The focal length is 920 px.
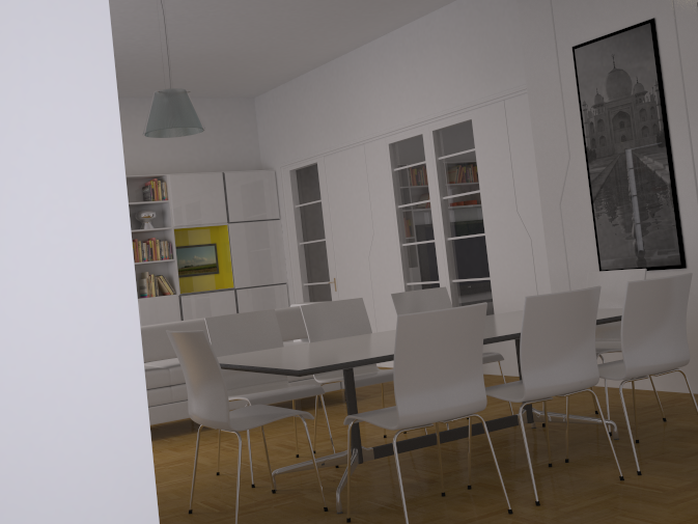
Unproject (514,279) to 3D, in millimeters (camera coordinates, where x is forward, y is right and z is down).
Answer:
(8252, 1471, 153)

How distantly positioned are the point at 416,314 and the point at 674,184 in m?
3.47

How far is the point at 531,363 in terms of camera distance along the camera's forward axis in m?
4.24

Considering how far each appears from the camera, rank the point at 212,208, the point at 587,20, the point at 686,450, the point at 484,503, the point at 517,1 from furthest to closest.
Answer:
1. the point at 212,208
2. the point at 517,1
3. the point at 587,20
4. the point at 686,450
5. the point at 484,503

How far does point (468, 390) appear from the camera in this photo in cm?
402

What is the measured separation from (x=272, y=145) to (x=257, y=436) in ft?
19.4

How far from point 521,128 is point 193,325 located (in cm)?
329

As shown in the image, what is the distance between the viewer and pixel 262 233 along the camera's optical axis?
38.4 feet

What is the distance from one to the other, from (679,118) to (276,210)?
627 cm

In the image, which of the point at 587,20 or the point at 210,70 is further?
the point at 210,70

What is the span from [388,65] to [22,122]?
337 inches

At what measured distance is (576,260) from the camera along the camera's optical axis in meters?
7.40

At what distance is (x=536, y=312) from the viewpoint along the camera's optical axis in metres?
4.20

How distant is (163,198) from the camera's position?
11.1 metres

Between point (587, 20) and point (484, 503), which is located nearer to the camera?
point (484, 503)

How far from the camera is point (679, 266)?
6.57 metres

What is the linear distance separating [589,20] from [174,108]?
3218 millimetres

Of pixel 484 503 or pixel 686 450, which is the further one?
pixel 686 450

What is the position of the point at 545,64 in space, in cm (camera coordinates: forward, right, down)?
(747, 159, -160)

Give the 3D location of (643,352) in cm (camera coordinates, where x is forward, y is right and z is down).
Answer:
(462, 145, 44)

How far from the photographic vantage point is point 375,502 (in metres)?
4.50

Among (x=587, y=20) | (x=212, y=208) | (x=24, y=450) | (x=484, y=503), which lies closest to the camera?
(x=24, y=450)

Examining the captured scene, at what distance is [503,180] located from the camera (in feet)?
27.1
